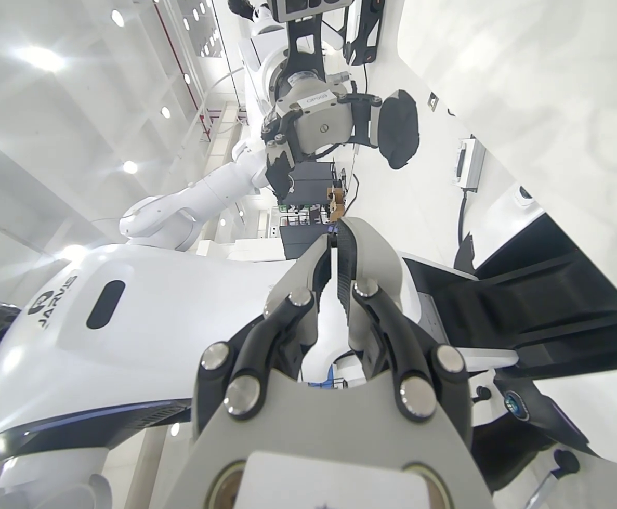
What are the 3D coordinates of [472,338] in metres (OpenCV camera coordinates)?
(0.409, 0.207, 0.555)

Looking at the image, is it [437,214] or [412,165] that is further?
[412,165]

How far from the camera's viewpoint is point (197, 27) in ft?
18.207

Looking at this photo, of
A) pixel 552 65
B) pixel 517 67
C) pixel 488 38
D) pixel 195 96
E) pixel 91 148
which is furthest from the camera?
pixel 195 96

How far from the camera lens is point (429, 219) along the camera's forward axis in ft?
5.180

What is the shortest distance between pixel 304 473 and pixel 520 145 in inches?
12.77

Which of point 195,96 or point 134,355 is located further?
point 195,96

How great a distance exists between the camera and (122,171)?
488.5 centimetres

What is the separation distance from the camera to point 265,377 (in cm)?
6.9

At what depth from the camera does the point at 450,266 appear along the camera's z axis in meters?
1.376

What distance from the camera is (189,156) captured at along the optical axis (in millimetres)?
6482

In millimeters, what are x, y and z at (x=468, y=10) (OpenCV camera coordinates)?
(217, -332, 259)

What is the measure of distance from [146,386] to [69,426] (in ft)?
0.267

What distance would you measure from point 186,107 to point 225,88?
4.177ft

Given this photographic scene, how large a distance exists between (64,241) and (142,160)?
6.784ft

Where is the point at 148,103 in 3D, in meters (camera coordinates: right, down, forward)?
(-3.472, -3.353, 5.195)

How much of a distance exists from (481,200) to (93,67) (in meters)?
6.281

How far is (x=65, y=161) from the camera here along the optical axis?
13.112 feet

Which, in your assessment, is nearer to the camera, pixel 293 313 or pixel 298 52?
pixel 293 313

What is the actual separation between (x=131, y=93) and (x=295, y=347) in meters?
6.801

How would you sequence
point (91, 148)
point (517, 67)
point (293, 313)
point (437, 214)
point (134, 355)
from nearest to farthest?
point (293, 313) → point (517, 67) → point (134, 355) → point (437, 214) → point (91, 148)

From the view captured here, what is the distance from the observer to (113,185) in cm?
474.0

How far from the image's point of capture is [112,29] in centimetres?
433.3
